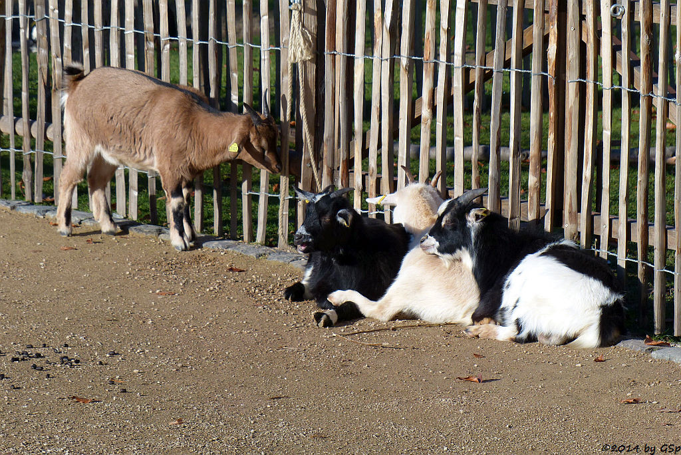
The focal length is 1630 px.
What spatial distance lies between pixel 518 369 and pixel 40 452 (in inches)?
123

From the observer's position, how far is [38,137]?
16500mm

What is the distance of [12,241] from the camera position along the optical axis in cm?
1398

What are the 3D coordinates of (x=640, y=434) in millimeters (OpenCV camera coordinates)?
(1377, 949, 7488)

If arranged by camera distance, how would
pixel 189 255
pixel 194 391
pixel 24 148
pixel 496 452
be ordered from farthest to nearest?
pixel 24 148, pixel 189 255, pixel 194 391, pixel 496 452

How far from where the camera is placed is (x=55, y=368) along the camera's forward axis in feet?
29.3

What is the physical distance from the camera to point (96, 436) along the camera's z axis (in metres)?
7.29

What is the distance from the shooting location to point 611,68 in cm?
1016

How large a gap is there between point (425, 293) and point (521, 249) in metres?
0.69

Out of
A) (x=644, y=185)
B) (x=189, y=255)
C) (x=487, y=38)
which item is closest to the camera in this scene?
(x=644, y=185)

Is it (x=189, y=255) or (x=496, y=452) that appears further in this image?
(x=189, y=255)

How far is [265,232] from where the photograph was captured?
46.8ft

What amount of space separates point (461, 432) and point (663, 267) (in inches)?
117

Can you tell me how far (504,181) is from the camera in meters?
19.3

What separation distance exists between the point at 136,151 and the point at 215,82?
0.93m

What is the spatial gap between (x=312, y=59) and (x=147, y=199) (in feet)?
16.8

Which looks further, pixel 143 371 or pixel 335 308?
pixel 335 308

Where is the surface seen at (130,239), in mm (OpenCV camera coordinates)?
(-1859, 103, 14437)

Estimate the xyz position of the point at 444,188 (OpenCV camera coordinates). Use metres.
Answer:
(0.80, -0.30, 12.46)

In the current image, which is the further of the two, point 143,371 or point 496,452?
point 143,371

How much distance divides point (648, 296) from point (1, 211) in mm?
7039

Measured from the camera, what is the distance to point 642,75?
9945 mm

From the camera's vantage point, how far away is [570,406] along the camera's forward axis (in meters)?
8.12
